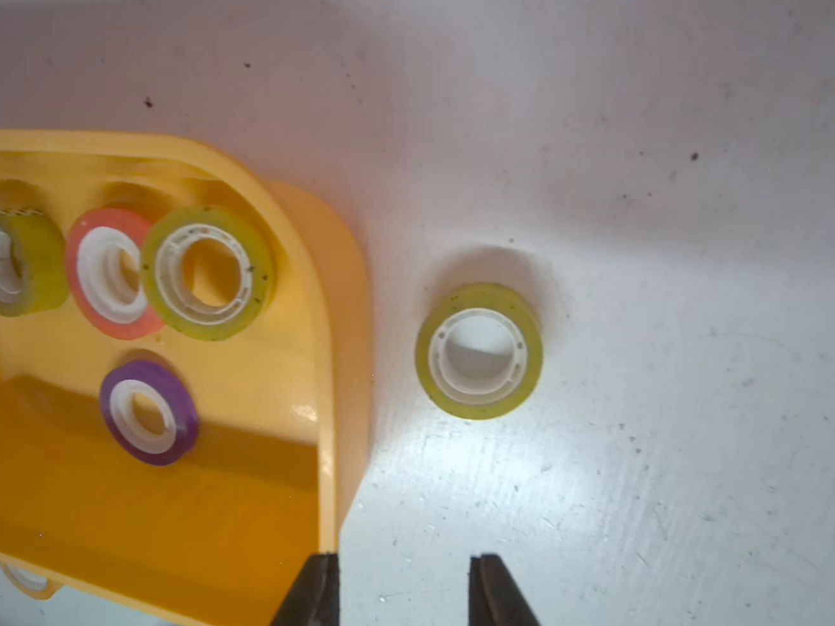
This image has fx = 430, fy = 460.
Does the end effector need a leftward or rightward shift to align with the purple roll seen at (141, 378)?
left
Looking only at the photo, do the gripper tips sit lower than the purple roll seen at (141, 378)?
yes
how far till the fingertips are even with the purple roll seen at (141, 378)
11.9cm
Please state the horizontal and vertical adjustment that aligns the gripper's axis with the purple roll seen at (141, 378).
left by 13.8cm, then down by 2.5cm
